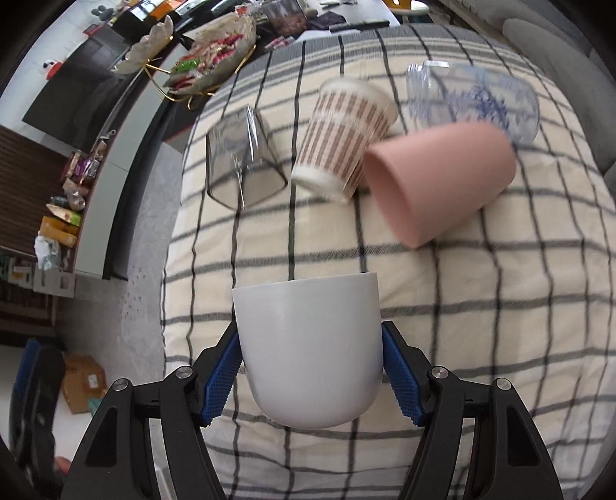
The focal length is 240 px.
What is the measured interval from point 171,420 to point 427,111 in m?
0.240

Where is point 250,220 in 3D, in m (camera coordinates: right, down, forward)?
(-0.060, -0.044, 0.227)

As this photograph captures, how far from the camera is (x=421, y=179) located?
0.365 feet

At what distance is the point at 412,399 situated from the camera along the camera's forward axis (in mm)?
67

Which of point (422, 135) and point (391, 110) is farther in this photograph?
point (391, 110)

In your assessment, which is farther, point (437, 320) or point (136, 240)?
point (136, 240)

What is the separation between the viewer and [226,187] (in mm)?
237

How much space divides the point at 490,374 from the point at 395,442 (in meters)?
0.094

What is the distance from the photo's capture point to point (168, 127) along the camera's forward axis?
524 mm

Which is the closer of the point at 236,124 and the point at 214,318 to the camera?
the point at 236,124

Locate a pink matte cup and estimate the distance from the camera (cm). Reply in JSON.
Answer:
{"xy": [439, 180], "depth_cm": 11.2}

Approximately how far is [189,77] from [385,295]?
2.041 feet

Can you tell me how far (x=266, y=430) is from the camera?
0.182 meters

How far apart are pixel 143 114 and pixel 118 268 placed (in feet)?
3.448

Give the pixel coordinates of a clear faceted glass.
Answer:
[242,154]

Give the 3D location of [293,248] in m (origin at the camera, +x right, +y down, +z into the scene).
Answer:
(-0.016, -0.014, 0.206)

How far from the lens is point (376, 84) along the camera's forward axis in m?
0.207

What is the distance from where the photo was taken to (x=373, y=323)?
9.1 centimetres

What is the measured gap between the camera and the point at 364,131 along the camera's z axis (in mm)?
150
